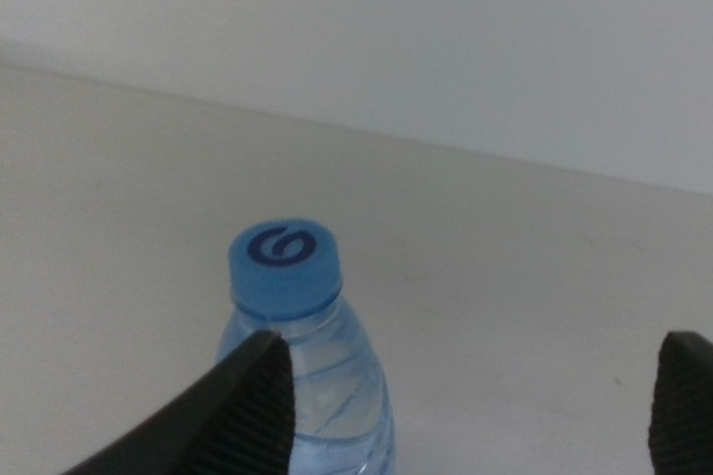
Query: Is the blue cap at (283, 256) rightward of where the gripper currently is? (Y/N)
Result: N
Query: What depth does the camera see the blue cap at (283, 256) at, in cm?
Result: 21.4 cm
